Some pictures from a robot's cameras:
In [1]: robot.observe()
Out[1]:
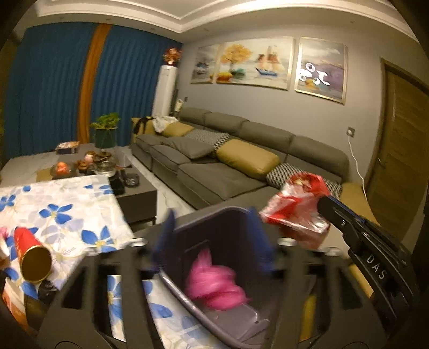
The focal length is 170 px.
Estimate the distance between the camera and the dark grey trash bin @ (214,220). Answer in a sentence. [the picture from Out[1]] From the lens, the dark grey trash bin @ (214,220) is about 0.31 m away.
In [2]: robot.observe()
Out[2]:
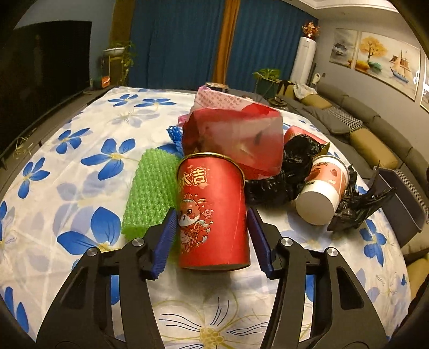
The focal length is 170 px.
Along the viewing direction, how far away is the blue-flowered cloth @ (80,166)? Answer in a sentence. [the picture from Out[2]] The camera sees the blue-flowered cloth @ (80,166) at a depth of 0.18 m.
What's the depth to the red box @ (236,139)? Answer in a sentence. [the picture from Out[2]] The camera depth at the red box @ (236,139) is 0.13 m.
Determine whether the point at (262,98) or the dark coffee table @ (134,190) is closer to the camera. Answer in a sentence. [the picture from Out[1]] Between the point at (262,98) and the dark coffee table @ (134,190), the one closer to the camera is the dark coffee table @ (134,190).
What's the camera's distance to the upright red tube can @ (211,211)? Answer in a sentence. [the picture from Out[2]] The camera depth at the upright red tube can @ (211,211) is 0.10 m.
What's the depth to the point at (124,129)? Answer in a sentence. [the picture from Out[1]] The range from the camera to the point at (124,129) is 2.78 m.
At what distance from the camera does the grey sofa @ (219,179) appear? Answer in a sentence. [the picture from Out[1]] The distance between the lens and the grey sofa @ (219,179) is 1.28 m.
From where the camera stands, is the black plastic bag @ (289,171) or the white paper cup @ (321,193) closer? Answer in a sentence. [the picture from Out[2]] Of the black plastic bag @ (289,171) and the white paper cup @ (321,193), the shallower in depth is the white paper cup.
